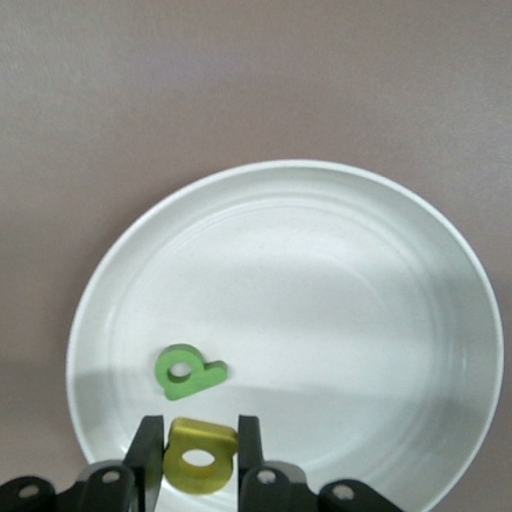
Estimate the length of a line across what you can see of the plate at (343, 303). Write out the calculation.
Actual size ~ 19.0 cm
Opposite edges: (85, 290), (501, 362)
Apparent size = sqrt((501 - 85)**2 + (362 - 290)**2) = 422 px
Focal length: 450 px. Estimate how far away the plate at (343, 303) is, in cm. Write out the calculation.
Distance = focal length * actual size / apparent size = 450 * 19.0 / 422 = 20.3 cm
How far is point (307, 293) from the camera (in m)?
0.216
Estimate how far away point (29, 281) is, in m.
0.213
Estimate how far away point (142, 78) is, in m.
0.197
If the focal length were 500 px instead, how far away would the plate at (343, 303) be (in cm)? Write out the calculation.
Distance = focal length * actual size / apparent size = 500 * 19.0 / 422 = 22.5 cm
